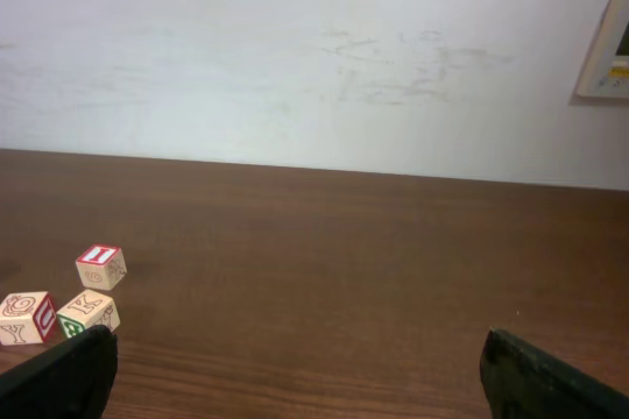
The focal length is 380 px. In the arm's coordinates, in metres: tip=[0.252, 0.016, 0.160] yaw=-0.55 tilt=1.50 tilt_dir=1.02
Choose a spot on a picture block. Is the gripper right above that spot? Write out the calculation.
Picture block: pixel (25, 318)
Spot straight below the gripper: below the image
Offset right in the image ≈ -0.206 m
Offset up in the image ≈ 0.141 m
Image right, in the arm's axes = (cos(yaw), sin(yaw)) = (cos(-0.55), sin(-0.55)) = (0.853, -0.523)
Image up, in the arm's axes = (-sin(yaw), cos(yaw)) = (0.523, 0.853)
Move = offset right × image right + offset up × image up = -0.206 × (0.853, -0.523) + 0.141 × (0.523, 0.853) = (-0.102, 0.228) m
Target = tip + move = (0.252, 0.016) + (-0.102, 0.228) = (0.150, 0.244) m
Distance to move = √((-0.102)² + 0.228²) = 0.250 m
Lined up (within 0.02 m)? 0.250 ≥ 0.02, so no
